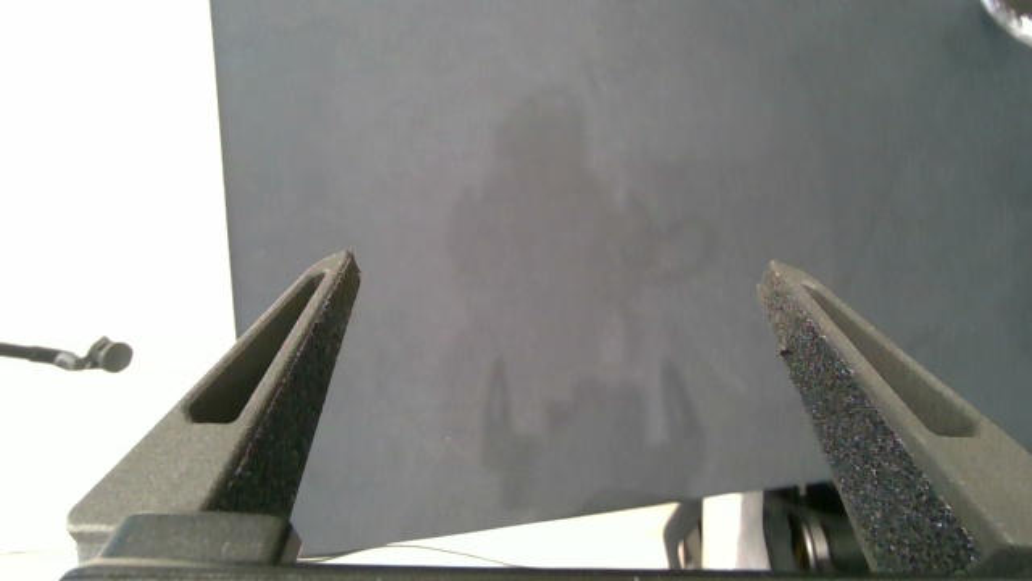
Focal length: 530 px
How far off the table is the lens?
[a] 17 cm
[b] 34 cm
[b]

